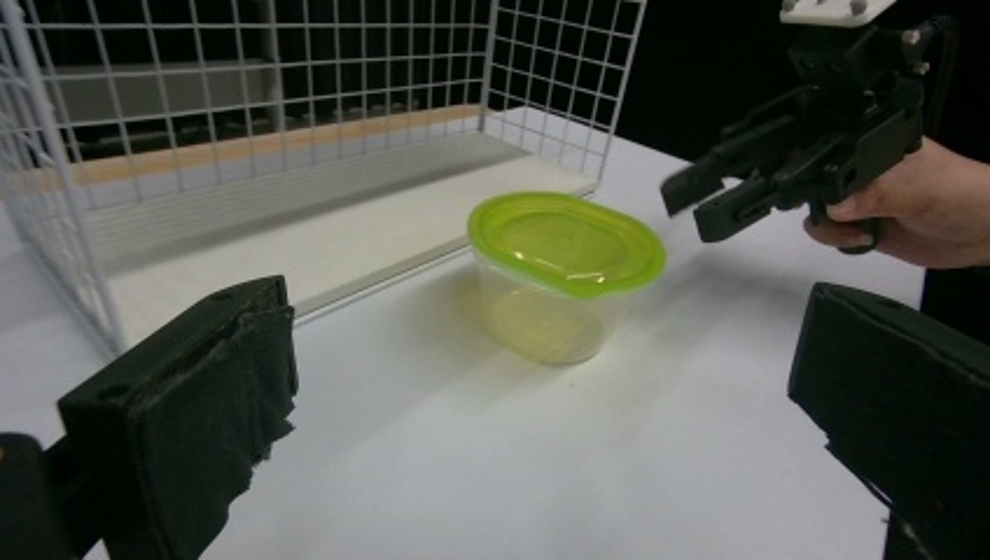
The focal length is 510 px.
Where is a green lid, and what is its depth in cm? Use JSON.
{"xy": [575, 246], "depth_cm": 29.4}
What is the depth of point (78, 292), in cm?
24.7
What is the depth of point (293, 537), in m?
0.179
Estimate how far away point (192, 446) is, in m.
0.061
